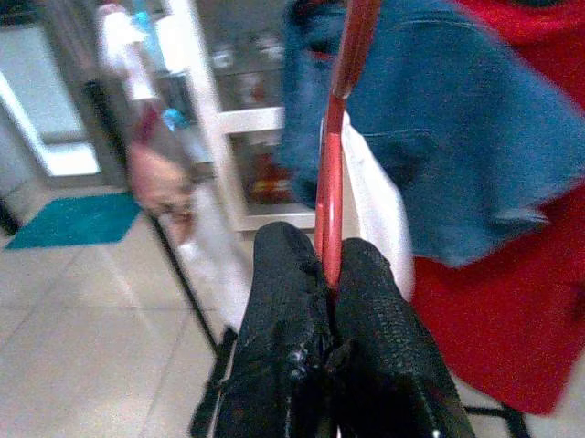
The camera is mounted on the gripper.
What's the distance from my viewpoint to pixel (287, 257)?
Its depth is about 7.6 centimetres.
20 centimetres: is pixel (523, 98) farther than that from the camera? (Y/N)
Y.
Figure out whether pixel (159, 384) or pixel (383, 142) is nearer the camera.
That would be pixel (383, 142).
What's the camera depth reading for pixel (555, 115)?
29.6 centimetres or so.
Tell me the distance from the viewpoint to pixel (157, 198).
Approximately 38.1 centimetres.
